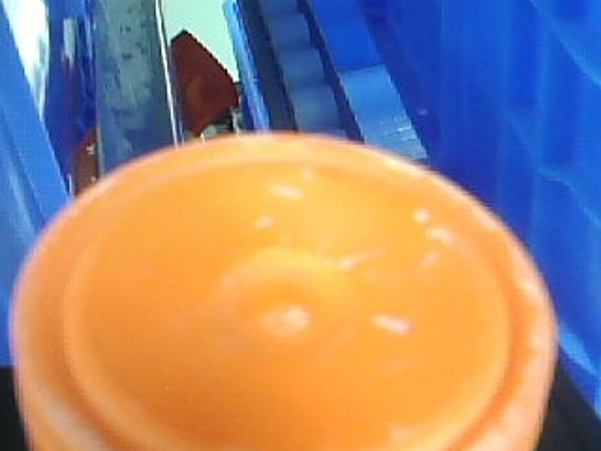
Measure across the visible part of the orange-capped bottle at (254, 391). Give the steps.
Physical size ≈ 4.5 cm
Edges: (17, 391), (549, 391)
Size in pixels = 549 - 17 = 532 px
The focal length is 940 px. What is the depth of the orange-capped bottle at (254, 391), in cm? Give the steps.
Distance from the camera = focal length * physical size / size in pixels = 940 * 4.5 / 532 = 8.0 cm
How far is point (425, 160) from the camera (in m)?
0.43
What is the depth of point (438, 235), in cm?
8.9
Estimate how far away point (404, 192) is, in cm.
9.3
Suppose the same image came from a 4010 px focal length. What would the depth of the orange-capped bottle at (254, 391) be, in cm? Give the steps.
Distance from the camera = focal length * physical size / size in pixels = 4010 * 4.5 / 532 = 33.9 cm
